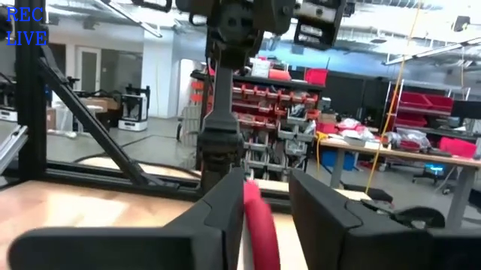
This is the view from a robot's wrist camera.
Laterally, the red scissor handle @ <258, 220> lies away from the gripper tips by 0.4 cm to the left.
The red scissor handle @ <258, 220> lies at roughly 8.8 cm from the camera.
